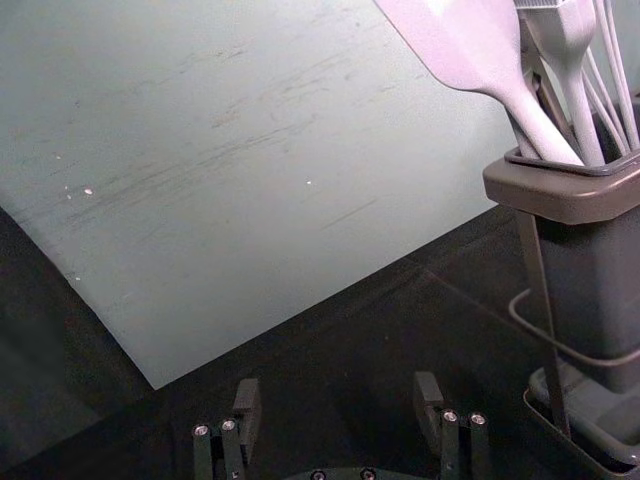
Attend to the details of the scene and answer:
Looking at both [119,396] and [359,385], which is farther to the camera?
[119,396]

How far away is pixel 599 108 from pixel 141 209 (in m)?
0.608

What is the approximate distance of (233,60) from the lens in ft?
1.964

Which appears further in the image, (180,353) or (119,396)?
(180,353)

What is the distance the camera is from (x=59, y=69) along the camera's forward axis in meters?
0.533

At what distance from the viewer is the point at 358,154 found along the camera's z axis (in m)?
0.710

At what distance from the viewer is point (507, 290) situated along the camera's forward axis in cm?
34.2

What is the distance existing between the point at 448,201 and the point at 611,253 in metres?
0.672

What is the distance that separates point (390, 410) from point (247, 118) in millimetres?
496

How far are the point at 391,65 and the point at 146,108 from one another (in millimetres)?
408

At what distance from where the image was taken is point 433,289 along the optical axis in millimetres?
382

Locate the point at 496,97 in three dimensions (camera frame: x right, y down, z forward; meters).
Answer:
(0.067, -0.053, 0.151)

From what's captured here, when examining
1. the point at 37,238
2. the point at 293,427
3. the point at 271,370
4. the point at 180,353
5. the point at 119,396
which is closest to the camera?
the point at 293,427

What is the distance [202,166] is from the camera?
0.630m

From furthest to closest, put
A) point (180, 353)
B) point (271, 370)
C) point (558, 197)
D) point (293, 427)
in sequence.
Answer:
point (180, 353) > point (271, 370) > point (293, 427) > point (558, 197)

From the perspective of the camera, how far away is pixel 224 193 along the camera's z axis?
0.654 m

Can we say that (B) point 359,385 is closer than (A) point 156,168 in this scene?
Yes

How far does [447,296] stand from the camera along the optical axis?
36.5cm

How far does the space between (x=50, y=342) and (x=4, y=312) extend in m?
0.073

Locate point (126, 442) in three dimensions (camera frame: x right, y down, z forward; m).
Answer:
(-0.180, 0.192, 0.360)

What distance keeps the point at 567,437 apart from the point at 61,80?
2.210ft

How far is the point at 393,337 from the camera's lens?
13.63 inches

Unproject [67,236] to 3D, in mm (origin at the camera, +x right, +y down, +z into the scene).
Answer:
(-387, 4, 595)
